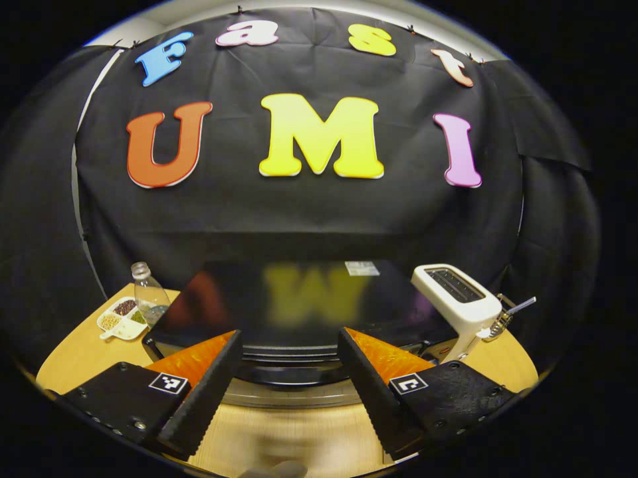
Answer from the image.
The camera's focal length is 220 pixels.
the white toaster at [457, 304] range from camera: 10.2 in
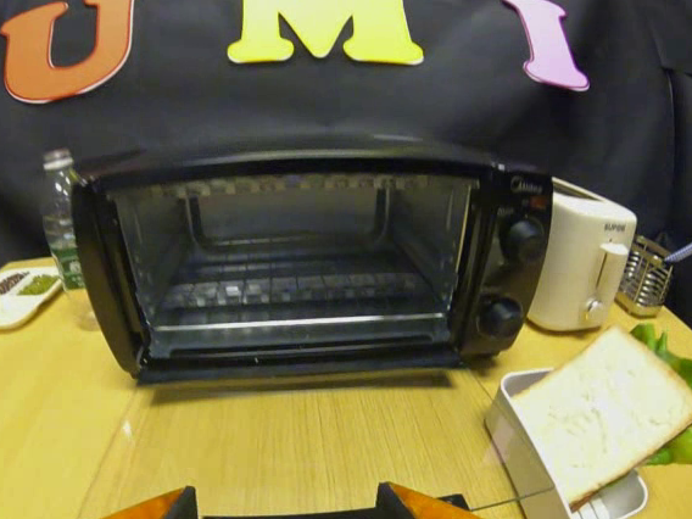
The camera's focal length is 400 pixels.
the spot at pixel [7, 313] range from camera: 13.5 in
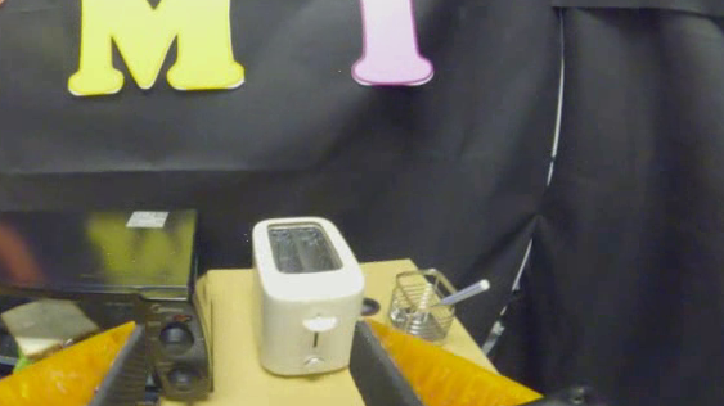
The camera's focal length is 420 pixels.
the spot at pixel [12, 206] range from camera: 23.7 in
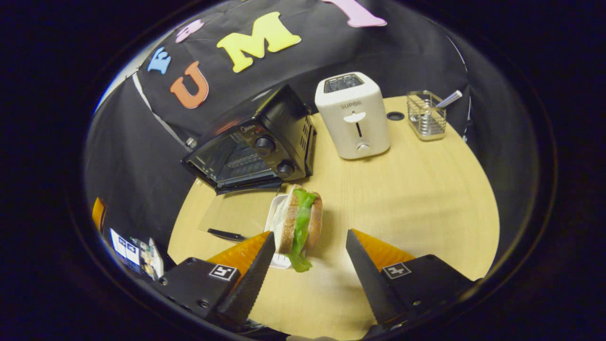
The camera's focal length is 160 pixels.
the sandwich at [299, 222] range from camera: 6.2 in
